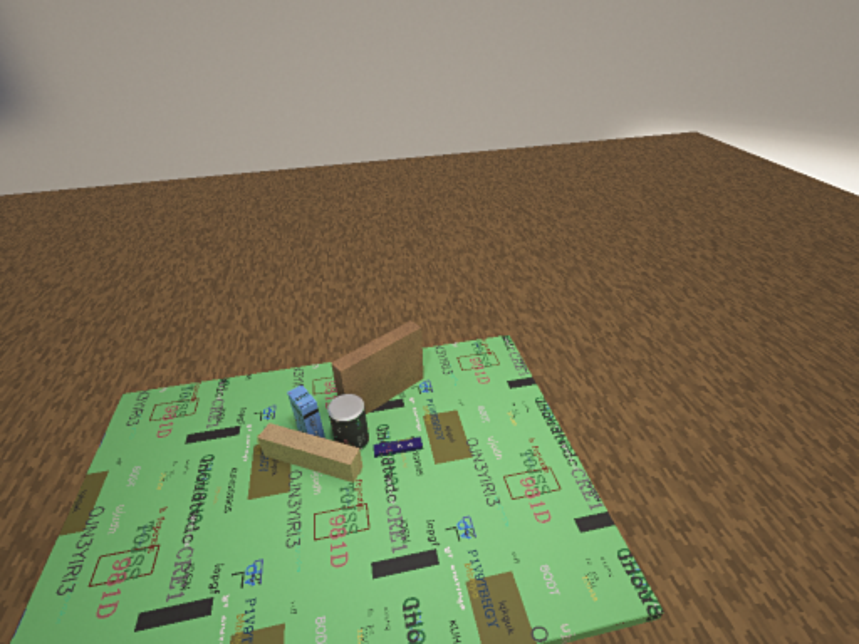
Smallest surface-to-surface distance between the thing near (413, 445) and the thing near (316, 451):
3.1 centimetres
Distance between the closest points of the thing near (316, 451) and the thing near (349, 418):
1.7 centimetres
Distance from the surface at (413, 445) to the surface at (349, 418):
15.5 centimetres
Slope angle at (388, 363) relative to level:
90°
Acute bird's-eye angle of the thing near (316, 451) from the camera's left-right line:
19°
